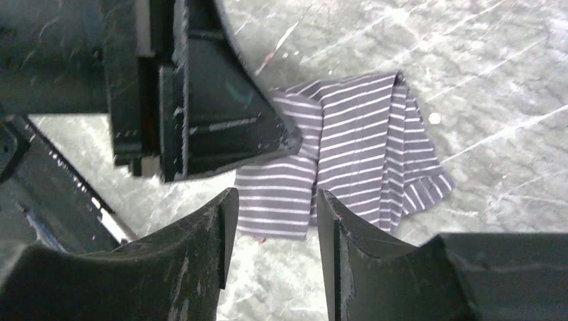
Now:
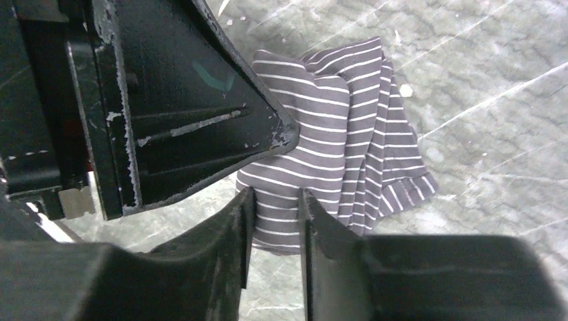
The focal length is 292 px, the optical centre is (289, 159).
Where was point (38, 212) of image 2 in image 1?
[101, 207]
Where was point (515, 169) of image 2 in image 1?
[532, 191]
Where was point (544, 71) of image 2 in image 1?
[557, 108]
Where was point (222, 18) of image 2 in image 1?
[279, 52]
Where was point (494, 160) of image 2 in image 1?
[513, 182]
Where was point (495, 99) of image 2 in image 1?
[514, 129]
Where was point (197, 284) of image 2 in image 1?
on the gripper
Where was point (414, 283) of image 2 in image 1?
on the gripper
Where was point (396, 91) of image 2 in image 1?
[426, 119]
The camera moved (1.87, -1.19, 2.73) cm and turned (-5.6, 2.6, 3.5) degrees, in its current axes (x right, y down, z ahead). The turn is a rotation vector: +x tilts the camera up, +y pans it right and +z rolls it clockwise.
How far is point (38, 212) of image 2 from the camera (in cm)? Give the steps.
In image 1: (101, 207)
Lens distortion: small
With the camera's turn undone = (101, 207) rotated by (5.6, -2.6, -3.5) degrees = (87, 191)
Disparity in x = 87 - 38 = 49 px
Pixels from centre = 87 - 289 = -202 px
Depth = (focal length · move right - pixels from centre · move ahead) / disparity = (292 · 1.87 - (-202) · 2.73) / 49 = (546.04 - (-551.46)) / 49 = 1097.5 / 49 = 22.4 cm
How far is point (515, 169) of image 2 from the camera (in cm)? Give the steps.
In image 1: (532, 191)
Lens distortion: small
With the camera's turn undone = (532, 191) rotated by (5.6, -2.6, -3.5) degrees = (510, 148)
Disparity in y = 148 - 169 = -21 px
Pixels from centre = 148 - 159 = -11 px
Depth = (focal length · move down - pixels from centre · move ahead) / disparity = (292 · (-1.19) - (-11) · 2.73) / (-21) = (-347.48 - (-30.03)) / (-21) = -317.45 / (-21) = 15.1 cm
